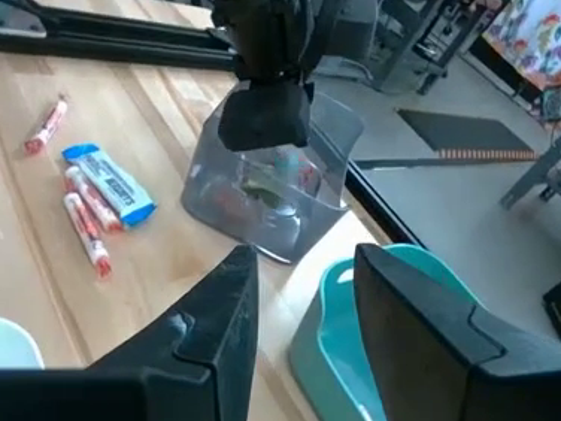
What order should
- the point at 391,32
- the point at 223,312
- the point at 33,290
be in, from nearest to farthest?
the point at 223,312 → the point at 33,290 → the point at 391,32

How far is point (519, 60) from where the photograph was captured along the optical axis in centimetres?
451.2

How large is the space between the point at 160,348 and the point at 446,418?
0.133 feet

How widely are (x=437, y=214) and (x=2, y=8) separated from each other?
2271 mm

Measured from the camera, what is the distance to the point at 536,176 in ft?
9.206

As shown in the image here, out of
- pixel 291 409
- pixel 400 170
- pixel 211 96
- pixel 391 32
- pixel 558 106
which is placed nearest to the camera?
pixel 291 409

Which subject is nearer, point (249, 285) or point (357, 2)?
point (249, 285)

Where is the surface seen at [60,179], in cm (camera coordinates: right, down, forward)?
(-17.7, -2.5, 38.5)

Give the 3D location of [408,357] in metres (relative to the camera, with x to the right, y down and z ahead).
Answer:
(0.021, 0.024, 0.080)

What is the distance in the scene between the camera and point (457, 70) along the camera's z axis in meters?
4.631

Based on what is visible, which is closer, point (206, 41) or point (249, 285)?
point (249, 285)

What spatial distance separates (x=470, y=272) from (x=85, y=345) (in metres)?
2.151

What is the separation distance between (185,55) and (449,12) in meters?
3.465

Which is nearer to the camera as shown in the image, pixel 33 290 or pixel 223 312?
pixel 223 312

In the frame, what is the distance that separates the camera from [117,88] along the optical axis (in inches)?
20.07

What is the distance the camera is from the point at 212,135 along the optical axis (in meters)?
0.380

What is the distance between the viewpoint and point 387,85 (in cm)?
344.4

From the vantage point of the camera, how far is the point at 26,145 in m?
0.388

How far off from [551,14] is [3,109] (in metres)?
4.960

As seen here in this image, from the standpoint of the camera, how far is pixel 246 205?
1.320ft

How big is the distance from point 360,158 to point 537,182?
1.145 metres

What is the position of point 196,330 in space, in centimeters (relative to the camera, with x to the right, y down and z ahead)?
(-1.2, 1.7, 6.8)

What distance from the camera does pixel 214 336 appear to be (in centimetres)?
6.6
